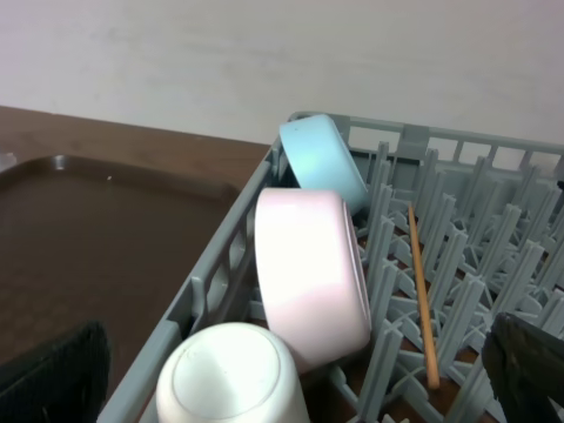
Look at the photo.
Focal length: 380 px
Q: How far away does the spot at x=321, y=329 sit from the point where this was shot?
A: 19.9 centimeters
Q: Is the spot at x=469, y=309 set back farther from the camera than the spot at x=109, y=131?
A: No
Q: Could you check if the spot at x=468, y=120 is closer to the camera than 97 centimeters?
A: Yes
